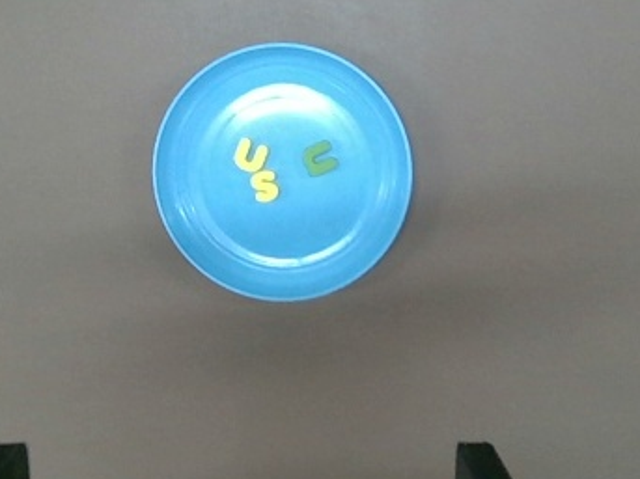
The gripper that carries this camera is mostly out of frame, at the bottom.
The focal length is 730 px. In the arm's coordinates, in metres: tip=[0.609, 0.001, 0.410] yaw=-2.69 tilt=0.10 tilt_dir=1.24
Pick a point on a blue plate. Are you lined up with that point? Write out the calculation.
Blue plate: pixel (282, 168)
Spot straight below the gripper: (314, 183)
Offset right in the image ≈ -0.024 m
Offset up in the image ≈ 0.012 m
Image right, in the arm's axes = (cos(yaw), sin(yaw)) = (cos(-2.69), sin(-2.69)) = (-0.900, -0.436)
Image up, in the arm's axes = (-sin(yaw), cos(yaw)) = (0.436, -0.900)
Move = offset right · image right + offset up · image up = -0.024 · (-0.900, -0.436) + 0.012 · (0.436, -0.900) = (0.027, 0.000) m
New position = tip + move = (0.609, 0.001) + (0.027, 0.000) = (0.636, 0.001) m
Length of the move = √(0.027² + 0.000²) = 0.027 m
Lined up (within 0.02 m)? 0.027 ≥ 0.02, so no
